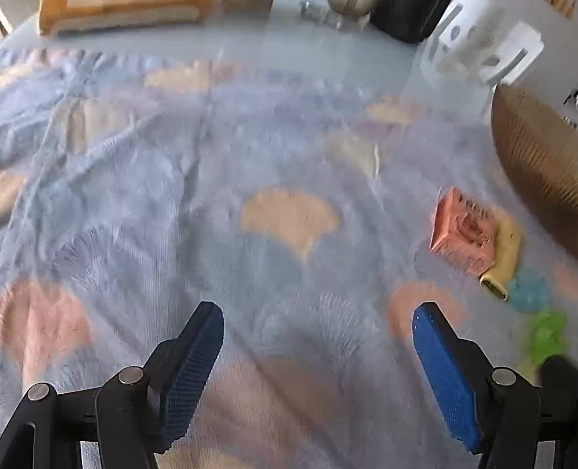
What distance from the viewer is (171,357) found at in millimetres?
86

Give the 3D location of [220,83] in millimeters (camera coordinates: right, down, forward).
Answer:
(-55, -117, 247)

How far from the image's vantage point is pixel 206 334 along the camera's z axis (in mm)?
103

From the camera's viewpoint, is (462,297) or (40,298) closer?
(40,298)

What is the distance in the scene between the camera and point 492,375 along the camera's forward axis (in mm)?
69

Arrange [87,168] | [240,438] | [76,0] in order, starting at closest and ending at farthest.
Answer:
[240,438], [87,168], [76,0]

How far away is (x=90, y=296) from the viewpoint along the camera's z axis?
12.5cm

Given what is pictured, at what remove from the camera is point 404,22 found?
0.49 m

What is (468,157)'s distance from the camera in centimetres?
30.1

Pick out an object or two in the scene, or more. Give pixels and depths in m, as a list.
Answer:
- green toy [543,337]: 0.164 m
- box [465,231]: 0.196 m
- tube [503,257]: 0.205 m

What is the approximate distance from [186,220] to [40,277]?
0.08 meters

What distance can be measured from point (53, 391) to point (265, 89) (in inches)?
9.96

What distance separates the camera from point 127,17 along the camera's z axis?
10.45 inches

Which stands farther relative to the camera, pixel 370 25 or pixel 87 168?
pixel 370 25

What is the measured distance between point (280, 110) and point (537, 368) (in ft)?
0.85

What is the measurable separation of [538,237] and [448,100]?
0.23 meters

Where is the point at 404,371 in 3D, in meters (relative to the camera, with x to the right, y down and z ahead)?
(0.053, 0.065, 0.147)

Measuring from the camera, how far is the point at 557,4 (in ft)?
2.60
